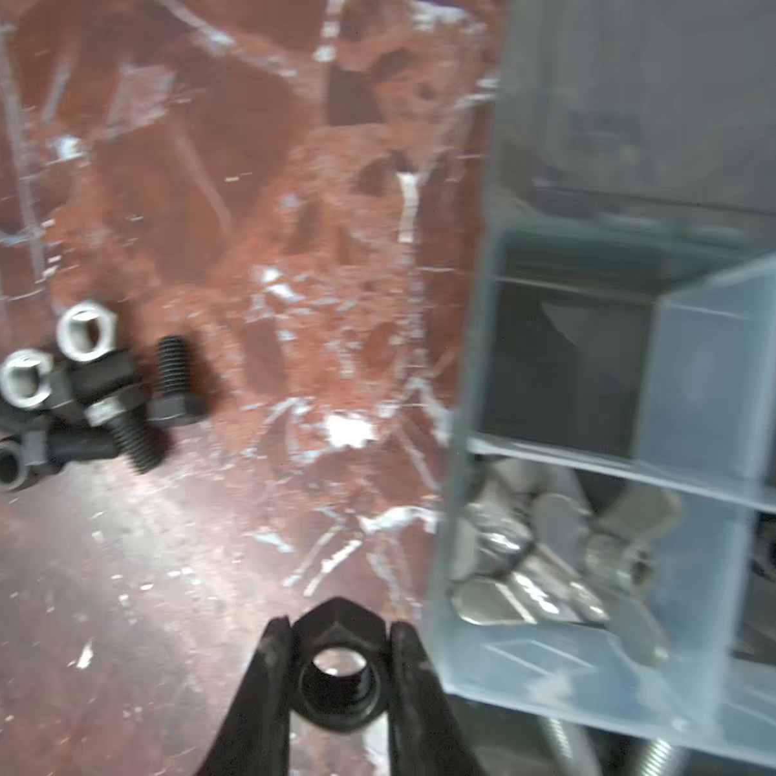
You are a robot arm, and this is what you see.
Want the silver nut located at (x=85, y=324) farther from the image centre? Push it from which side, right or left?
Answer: right
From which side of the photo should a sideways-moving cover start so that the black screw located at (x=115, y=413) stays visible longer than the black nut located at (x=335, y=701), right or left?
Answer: right
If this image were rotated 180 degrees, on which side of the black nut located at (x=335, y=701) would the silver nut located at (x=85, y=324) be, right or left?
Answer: right
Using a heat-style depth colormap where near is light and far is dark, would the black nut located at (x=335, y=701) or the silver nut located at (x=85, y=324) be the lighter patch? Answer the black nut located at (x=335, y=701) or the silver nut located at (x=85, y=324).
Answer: the black nut
